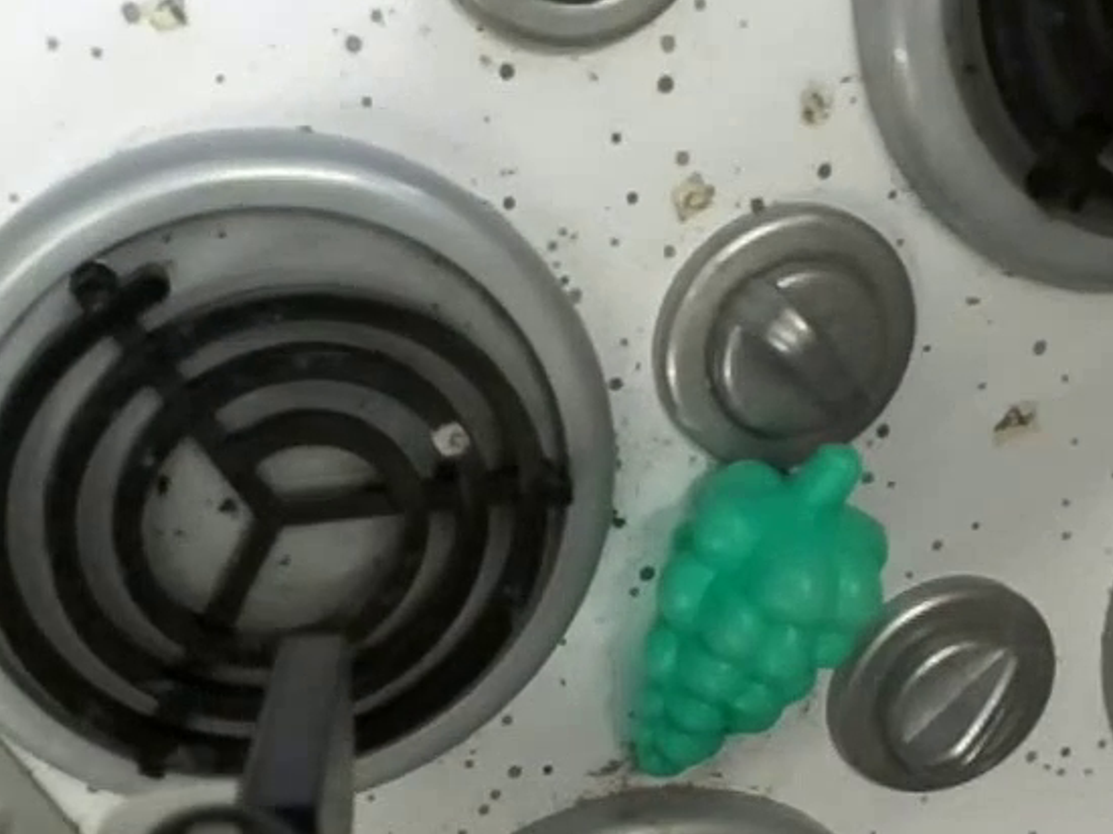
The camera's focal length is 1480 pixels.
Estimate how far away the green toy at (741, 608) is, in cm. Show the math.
Actual span ≈ 4.1 cm
Endpoints: (658, 589), (857, 635)
Apparent span = √((857 − 658)² + (635 − 589)²) = 204 px
Depth = focal length × actual span / apparent span = 1480 × 4.1 / 204 = 29.7 cm
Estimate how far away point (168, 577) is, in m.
0.29
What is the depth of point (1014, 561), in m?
0.34
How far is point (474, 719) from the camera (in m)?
0.31
